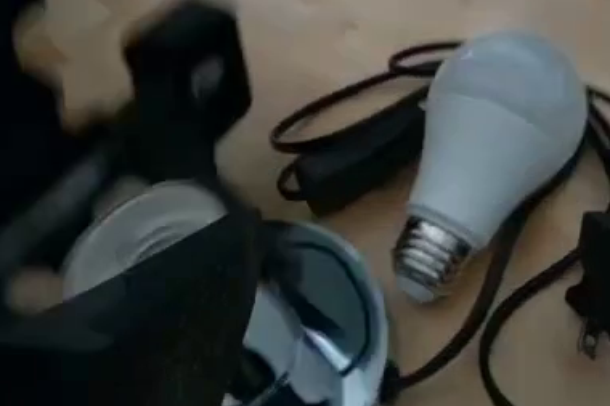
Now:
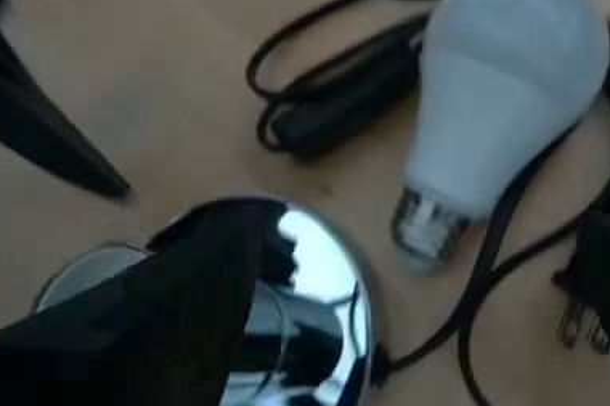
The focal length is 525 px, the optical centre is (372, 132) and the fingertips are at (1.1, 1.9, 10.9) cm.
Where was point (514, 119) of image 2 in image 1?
[510, 146]
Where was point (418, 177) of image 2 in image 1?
[422, 204]
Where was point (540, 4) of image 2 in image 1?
[529, 58]
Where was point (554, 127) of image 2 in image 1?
[546, 157]
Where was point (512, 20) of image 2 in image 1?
[506, 71]
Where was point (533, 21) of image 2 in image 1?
[524, 71]
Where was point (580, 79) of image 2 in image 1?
[564, 113]
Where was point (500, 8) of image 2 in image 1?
[494, 63]
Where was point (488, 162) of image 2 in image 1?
[489, 186]
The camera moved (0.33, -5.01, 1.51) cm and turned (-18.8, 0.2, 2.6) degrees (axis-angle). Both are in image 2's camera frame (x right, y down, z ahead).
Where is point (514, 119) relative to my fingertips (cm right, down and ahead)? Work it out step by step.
Same point in image 1: (510, 146)
Lens distortion: small
With the camera's turn undone = (510, 146) rotated by (18.8, -0.2, -2.6) degrees = (511, -38)
Parallax in y = -38 - 119 = -157 px
Pixels from centre = -38 - 132 = -170 px
Depth = (focal length * move down - pixels from centre * move ahead) / parallax = (525 * (-5.01) - (-170) * 1.51) / (-157) = (-2630.25 - (-256.7)) / (-157) = -2373.55 / (-157) = 15.1 cm
Right of the camera = (x - centre x) * depth / focal length = (514 - 372) * 15.1 / 525 = 4.1 cm
Down from the camera = (y - centre y) * depth / focal length = (119 - 132) * 15.1 / 525 = -0.4 cm
From the fingertips = (right, down, depth) - fingertips = (4.1, -0.4, 15.1) - (1.1, 1.9, 10.9) = (3.0, -2.3, 4.2) cm
Is that point where the fingertips would close? no
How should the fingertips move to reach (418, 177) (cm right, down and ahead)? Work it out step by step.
Same point in image 1: (422, 204)
Lens distortion: small
With the camera's turn undone = (422, 204) rotated by (18.8, -0.2, -2.6) degrees = (420, 28)
Parallax in y = 28 - 177 = -149 px
Pixels from centre = 28 - 132 = -104 px
Depth = (focal length * move down - pixels from centre * move ahead) / parallax = (525 * (-5.01) - (-104) * 1.51) / (-149) = (-2630.25 - (-157.04)) / (-149) = -2473.21 / (-149) = 16.6 cm
Right of the camera = (x - centre x) * depth / focal length = (418 - 372) * 16.6 / 525 = 1.5 cm
Down from the camera = (y - centre y) * depth / focal length = (177 - 132) * 16.6 / 525 = 1.4 cm
From the fingertips = (right, down, depth) - fingertips = (1.5, 1.4, 16.6) - (1.1, 1.9, 10.9) = (0.4, -0.5, 5.7) cm
Is that point where the fingertips would close? no
